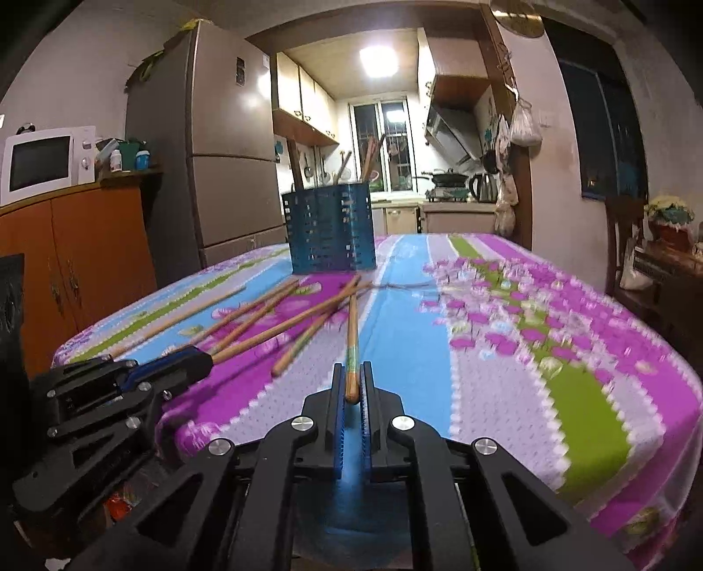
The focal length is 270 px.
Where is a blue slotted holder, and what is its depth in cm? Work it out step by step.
Pixel: (328, 221)
Opposite edges: (287, 233), (372, 225)
Size in pixels = sqrt((372 - 287)^2 + (233 - 225)^2) = 85 px
Real size: about 13.9 cm
Depth = focal length * real size / size in pixels = 270 * 13.9 / 85 = 44.2 cm
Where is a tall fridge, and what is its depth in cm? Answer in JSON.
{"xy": [201, 112], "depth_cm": 72.3}
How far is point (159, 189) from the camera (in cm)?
84.8
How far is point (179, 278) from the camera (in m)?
0.963
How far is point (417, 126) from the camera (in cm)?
293.0
